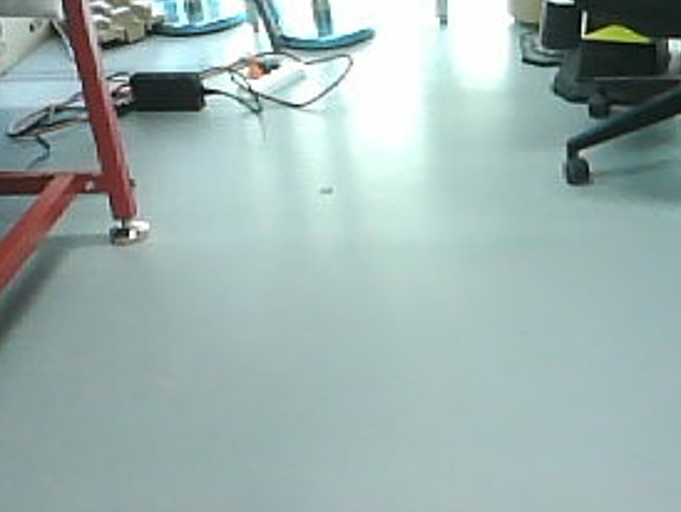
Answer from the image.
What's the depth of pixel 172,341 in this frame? 213 cm.
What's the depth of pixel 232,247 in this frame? 243 cm.
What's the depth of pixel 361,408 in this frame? 188 cm.
